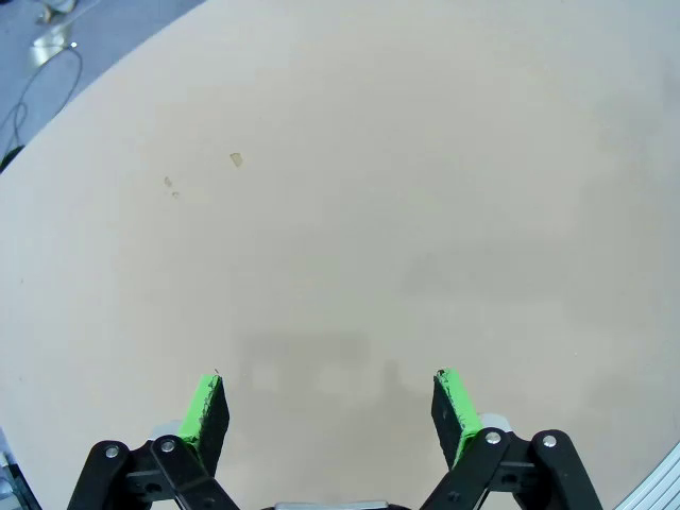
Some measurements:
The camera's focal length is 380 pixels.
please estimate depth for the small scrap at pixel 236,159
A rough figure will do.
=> 271mm
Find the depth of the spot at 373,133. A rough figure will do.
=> 262mm
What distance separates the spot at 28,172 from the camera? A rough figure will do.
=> 300mm
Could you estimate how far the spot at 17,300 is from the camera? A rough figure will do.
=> 284mm
